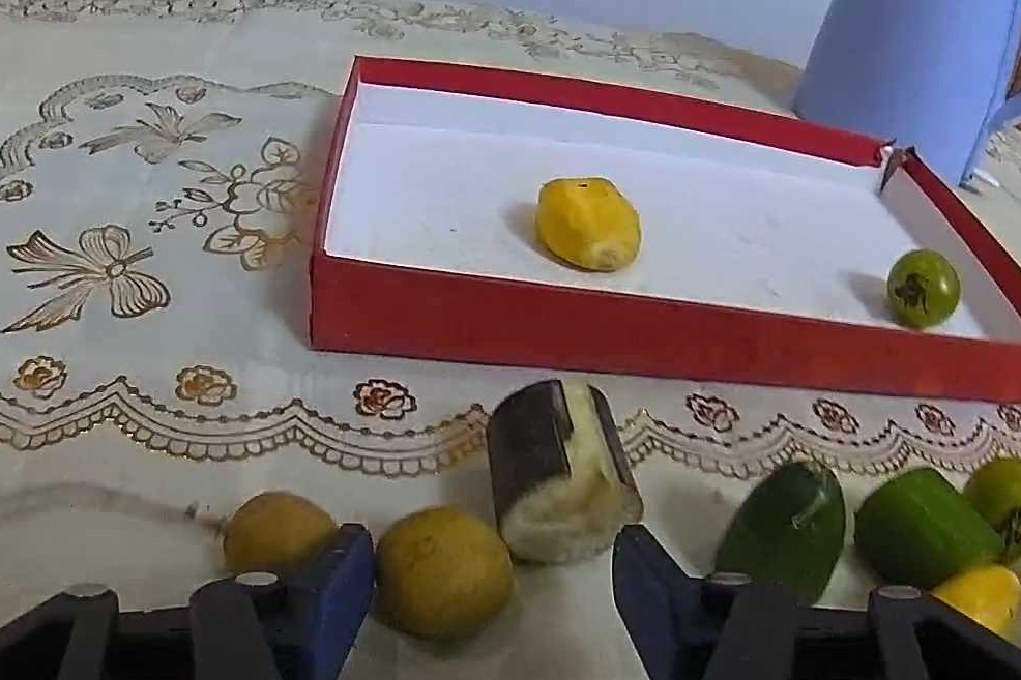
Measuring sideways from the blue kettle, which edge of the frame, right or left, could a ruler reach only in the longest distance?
left

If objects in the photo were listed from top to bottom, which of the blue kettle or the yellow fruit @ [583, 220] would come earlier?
the blue kettle

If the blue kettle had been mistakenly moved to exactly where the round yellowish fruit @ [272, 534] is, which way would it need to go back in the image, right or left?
right

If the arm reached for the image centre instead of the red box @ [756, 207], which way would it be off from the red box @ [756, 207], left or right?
left

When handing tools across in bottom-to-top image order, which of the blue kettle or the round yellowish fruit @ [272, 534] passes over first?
the round yellowish fruit

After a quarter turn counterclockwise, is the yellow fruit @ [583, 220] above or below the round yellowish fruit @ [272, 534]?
above

